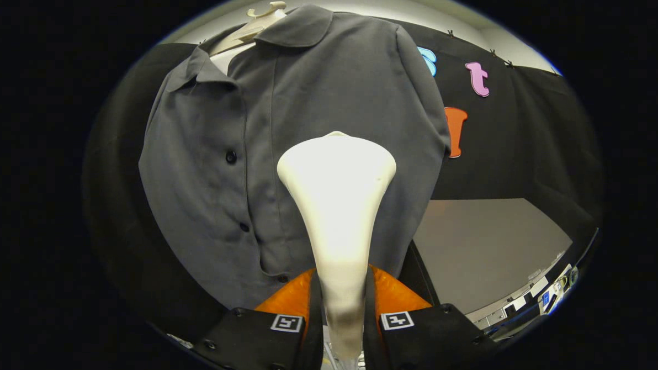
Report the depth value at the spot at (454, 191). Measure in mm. Roughly 930 millimetres.
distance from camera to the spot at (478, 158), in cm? Roughly 80.9 centimetres.
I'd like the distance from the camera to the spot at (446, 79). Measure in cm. Roughly 64.4 centimetres.
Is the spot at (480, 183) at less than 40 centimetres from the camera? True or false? False.
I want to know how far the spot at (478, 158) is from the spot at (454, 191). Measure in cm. Roughly 30.2 centimetres.
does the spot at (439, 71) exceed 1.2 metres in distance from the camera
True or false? False.
